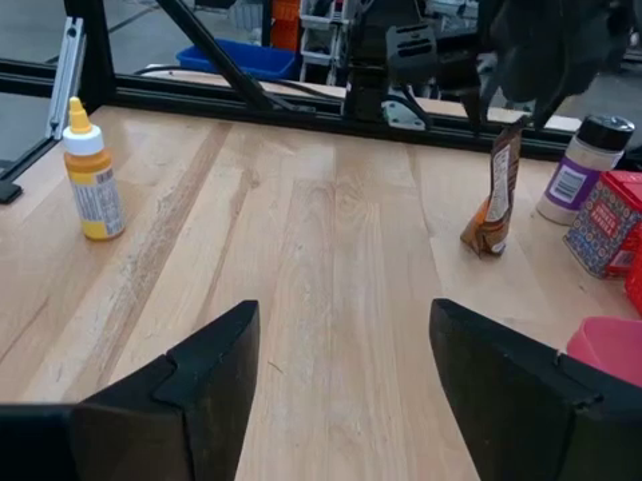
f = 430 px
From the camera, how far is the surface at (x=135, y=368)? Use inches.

10.9

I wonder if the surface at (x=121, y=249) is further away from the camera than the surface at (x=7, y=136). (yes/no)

No

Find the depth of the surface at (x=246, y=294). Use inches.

13.4

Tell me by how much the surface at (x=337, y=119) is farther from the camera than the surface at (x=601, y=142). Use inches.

6.4

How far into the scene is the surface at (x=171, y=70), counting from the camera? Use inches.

27.1

